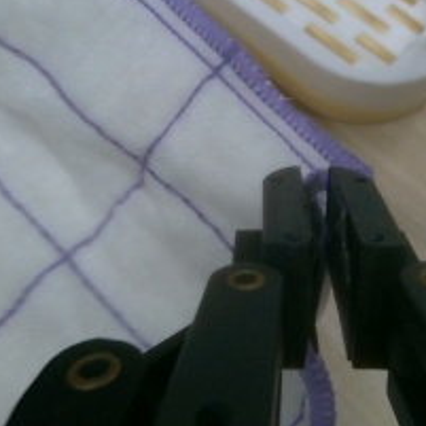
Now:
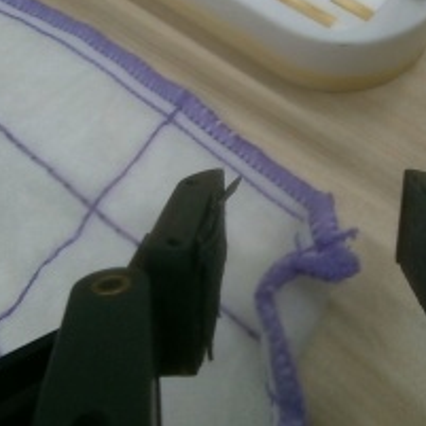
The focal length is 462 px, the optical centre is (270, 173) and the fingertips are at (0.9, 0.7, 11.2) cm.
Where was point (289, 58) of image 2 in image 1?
[312, 87]
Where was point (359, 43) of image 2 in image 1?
[379, 83]
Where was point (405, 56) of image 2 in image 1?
[418, 98]
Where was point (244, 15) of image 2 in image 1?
[276, 43]
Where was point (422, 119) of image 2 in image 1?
out of view
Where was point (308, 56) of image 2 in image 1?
[330, 88]
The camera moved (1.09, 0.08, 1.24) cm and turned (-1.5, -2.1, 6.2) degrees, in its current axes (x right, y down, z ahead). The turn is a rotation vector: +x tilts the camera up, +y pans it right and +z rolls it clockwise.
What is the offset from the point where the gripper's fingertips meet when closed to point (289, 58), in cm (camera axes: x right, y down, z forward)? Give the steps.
Same point in image 1: (312, 87)
Lens distortion: small
Without the rotation = (312, 87) rotated by (1.5, 2.1, -6.2) degrees = (319, 69)
Parallax in x = 319 - 289 = 30 px
Pixels from centre = 319 - 270 = 49 px
Depth = (focal length * move right - pixels from centre * move ahead) / parallax = (462 * 1.09 - 49 * 1.24) / 30 = (503.58 - 60.76) / 30 = 442.82 / 30 = 14.8 cm
Right of the camera = (x - centre x) * depth / focal length = (289 - 270) * 14.8 / 462 = 0.6 cm
Down from the camera = (y - centre y) * depth / focal length = (58 - 173) * 14.8 / 462 = -3.7 cm
Offset = (right, down, depth) - fingertips = (0.6, -3.7, 14.8) - (0.9, 0.7, 11.2) = (-0.3, -4.4, 3.6) cm
Between the fingers? no
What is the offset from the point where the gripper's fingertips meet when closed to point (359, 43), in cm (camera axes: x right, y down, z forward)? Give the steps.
Same point in image 1: (379, 83)
Lens distortion: small
Without the rotation = (379, 83) rotated by (1.5, 2.1, -6.2) degrees = (386, 57)
Parallax in x = 386 - 359 = 27 px
Pixels from centre = 386 - 270 = 116 px
Depth = (focal length * move right - pixels from centre * move ahead) / parallax = (462 * 1.09 - 116 * 1.24) / 27 = (503.58 - 143.84) / 27 = 359.74 / 27 = 13.3 cm
Right of the camera = (x - centre x) * depth / focal length = (359 - 270) * 13.3 / 462 = 2.6 cm
Down from the camera = (y - centre y) * depth / focal length = (43 - 173) * 13.3 / 462 = -3.7 cm
Offset = (right, down, depth) - fingertips = (2.6, -3.7, 13.3) - (0.9, 0.7, 11.2) = (1.7, -4.4, 2.1) cm
Between the fingers? no
